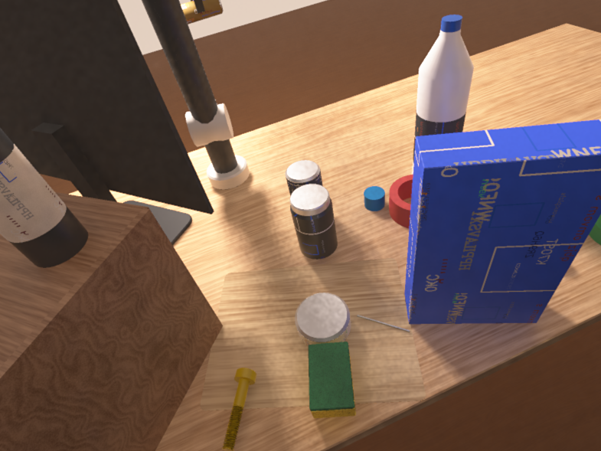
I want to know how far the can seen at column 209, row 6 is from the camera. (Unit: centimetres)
Roughly 108.8 centimetres.
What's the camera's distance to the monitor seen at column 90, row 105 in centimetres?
Somewhere near 52.9 centimetres.
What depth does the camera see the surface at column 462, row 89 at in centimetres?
Looks like 60.9 centimetres.
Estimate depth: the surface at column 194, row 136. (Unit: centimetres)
The camera is 77.2 centimetres from the surface at column 194, row 136.
